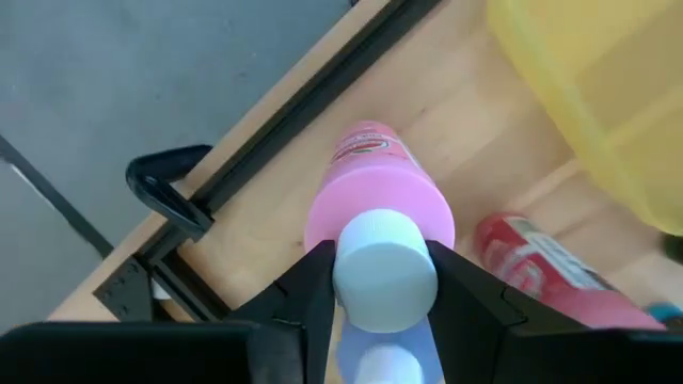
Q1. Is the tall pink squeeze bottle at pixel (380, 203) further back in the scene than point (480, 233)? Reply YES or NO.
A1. NO.

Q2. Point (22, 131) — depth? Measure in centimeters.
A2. ~123.8 cm.

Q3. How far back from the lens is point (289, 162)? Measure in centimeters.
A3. ~27.7 cm.

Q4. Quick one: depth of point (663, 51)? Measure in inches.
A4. ~8.9 in.

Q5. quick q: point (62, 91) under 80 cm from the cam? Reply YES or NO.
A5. NO.

